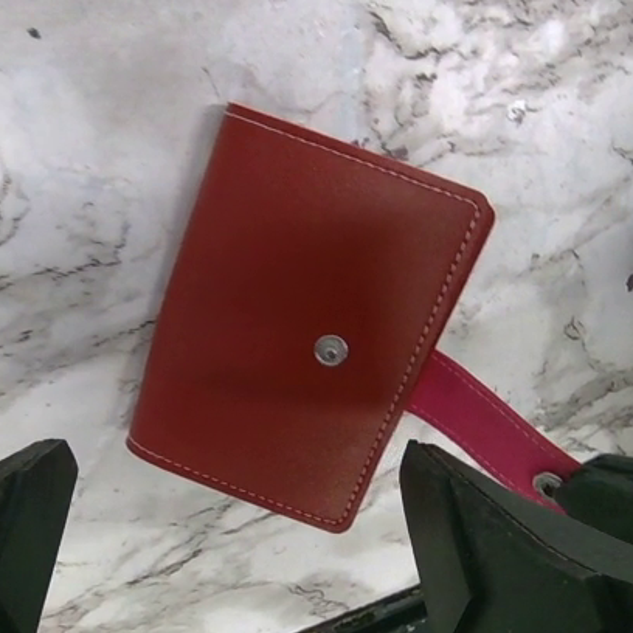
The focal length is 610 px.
On the horizontal interval spanning the centers of the round metal snap at (331,348) and the pink-red strap at (449,399), which end, left or right, is the pink-red strap at (449,399) at? Right
To avoid crossing, the arm entering from the image's right edge should take which object, the pink-red strap at (449,399) or the round metal snap at (331,348)? The pink-red strap
